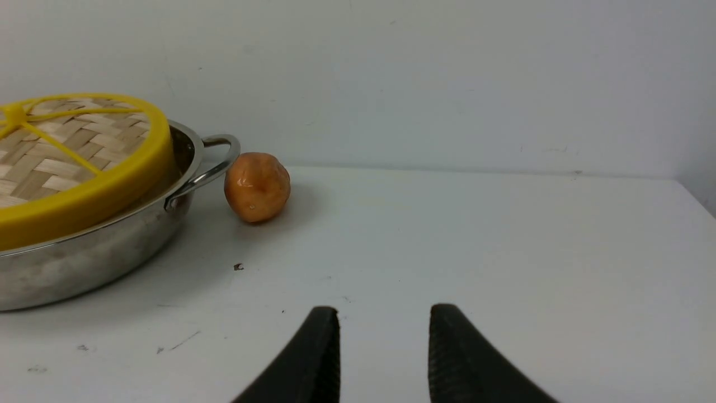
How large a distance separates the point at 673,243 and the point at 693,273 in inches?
1.74

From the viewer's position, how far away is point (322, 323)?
103 millimetres

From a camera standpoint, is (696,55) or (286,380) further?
(696,55)

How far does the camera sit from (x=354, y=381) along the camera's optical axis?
320 mm

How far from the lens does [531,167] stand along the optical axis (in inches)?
22.30

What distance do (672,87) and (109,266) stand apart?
0.533m

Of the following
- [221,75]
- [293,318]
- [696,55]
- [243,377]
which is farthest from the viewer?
[221,75]

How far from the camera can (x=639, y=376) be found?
1.048 feet

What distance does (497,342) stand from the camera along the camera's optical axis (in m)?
0.347

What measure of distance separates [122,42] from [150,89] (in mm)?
55

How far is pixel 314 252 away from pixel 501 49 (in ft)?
0.889

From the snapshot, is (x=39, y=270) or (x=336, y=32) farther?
(x=336, y=32)

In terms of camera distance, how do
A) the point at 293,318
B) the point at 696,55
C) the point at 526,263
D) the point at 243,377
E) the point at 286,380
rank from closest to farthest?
the point at 286,380 < the point at 243,377 < the point at 293,318 < the point at 526,263 < the point at 696,55

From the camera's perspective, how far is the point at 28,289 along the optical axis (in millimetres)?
361

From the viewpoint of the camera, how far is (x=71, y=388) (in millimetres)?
319

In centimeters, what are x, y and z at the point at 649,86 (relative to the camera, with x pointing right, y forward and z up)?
(27.6, 50.1, 12.2)

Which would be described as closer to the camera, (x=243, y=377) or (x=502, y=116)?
(x=243, y=377)

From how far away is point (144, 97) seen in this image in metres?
0.589

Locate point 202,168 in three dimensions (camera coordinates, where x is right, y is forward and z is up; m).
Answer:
(-0.191, 0.582, 0.048)

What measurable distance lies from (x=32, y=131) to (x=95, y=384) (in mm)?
241

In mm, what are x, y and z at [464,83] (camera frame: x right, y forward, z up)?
(98, 526, 132)

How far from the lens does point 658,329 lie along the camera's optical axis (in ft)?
1.167

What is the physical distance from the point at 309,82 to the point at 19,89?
355 millimetres
